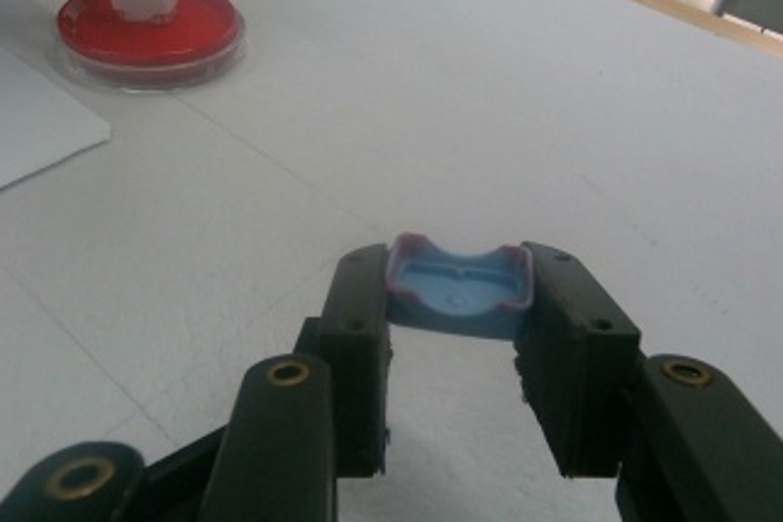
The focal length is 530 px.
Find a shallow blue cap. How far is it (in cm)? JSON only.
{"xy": [459, 286], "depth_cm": 8.3}
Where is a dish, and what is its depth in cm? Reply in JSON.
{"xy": [150, 30], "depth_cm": 23.2}
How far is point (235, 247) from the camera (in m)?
0.174
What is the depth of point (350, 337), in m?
0.063
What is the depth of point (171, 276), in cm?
16.3
